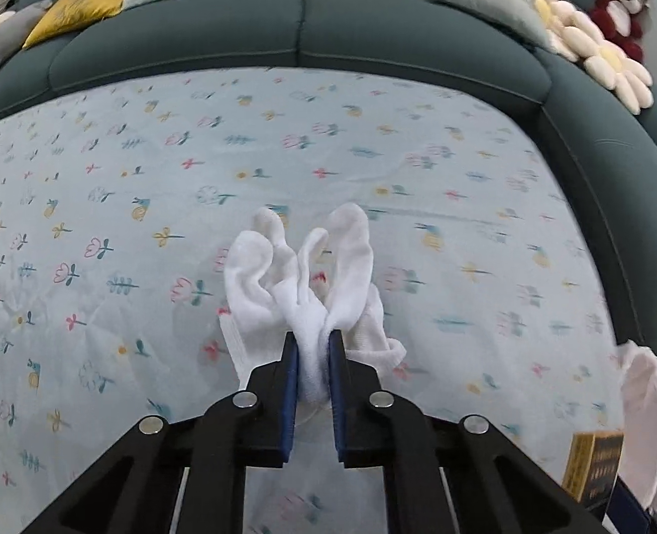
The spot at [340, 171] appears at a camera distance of 21 centimeters.
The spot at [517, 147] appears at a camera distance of 26 centimeters.
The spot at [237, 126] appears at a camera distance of 22 centimeters.
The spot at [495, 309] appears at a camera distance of 17 centimeters.
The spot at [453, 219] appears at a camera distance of 20 centimeters.
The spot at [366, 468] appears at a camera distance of 13 centimeters.
